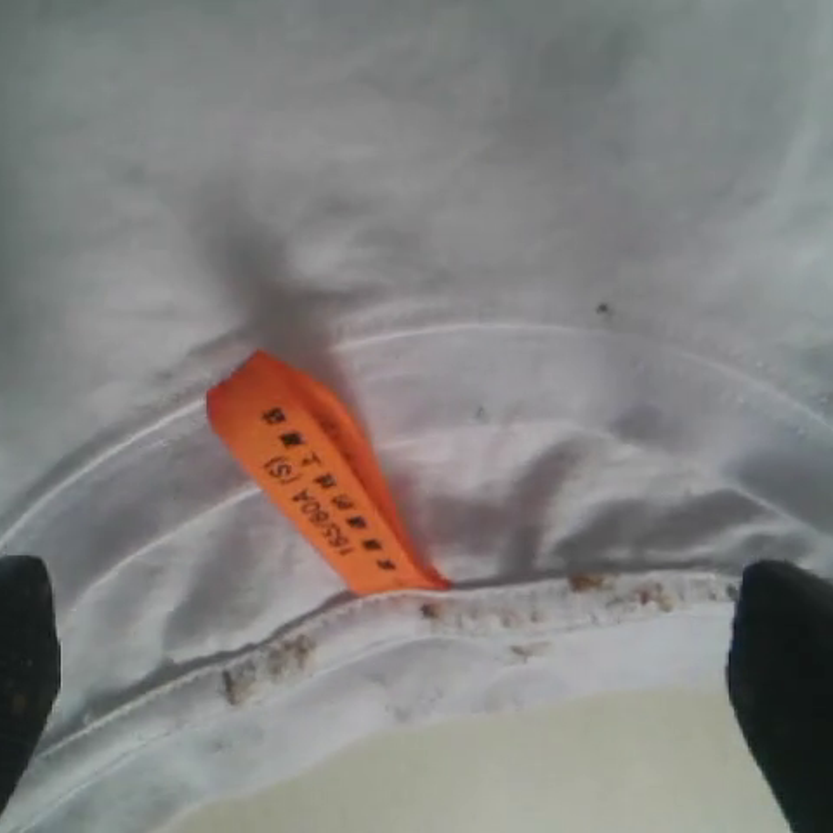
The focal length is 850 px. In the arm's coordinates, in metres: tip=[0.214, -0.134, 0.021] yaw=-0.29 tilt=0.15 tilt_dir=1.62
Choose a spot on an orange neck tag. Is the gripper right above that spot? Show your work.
Orange neck tag: pixel (318, 471)
Where the gripper would land: (393, 559)
Gap right in the picture ~ -0.011 m
Gap up in the picture ~ 0.016 m
Picture right, in the arm's axes = (cos(yaw), sin(yaw)) = (cos(-0.29), sin(-0.29)) = (0.958, -0.286)
Picture up, in the arm's axes = (-sin(yaw), cos(yaw)) = (0.286, 0.958)
Move = gap right * picture right + gap up * picture up = -0.011 * (0.958, -0.286) + 0.016 * (0.286, 0.958) = (-0.006, 0.018) m
Target = tip + move = (0.214, -0.134) + (-0.006, 0.018) = (0.208, -0.116) m
Distance to move = sqrt((-0.006)**2 + 0.018**2) = 0.019 m
Lined up (within 0.02 m)? 0.019 < 0.02, so yes
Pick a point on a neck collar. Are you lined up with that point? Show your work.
Neck collar: pixel (533, 609)
Where the gripper would land: (393, 559)
Gap right in the picture ~ 0.024 m
Gap up in the picture ~ -0.010 m
Picture right, in the arm's axes = (cos(yaw), sin(yaw)) = (cos(-0.29), sin(-0.29)) = (0.958, -0.286)
Picture up, in the arm's axes = (-sin(yaw), cos(yaw)) = (0.286, 0.958)
Move = gap right * picture right + gap up * picture up = 0.024 * (0.958, -0.286) + (-0.010) * (0.286, 0.958) = (0.020, -0.016) m
Target = tip + move = (0.214, -0.134) + (0.020, -0.016) = (0.234, -0.150) m
Distance to move = sqrt(0.020**2 + (-0.016)**2) = 0.026 m
Lined up (within 0.02 m)? 0.026 >= 0.02, so no
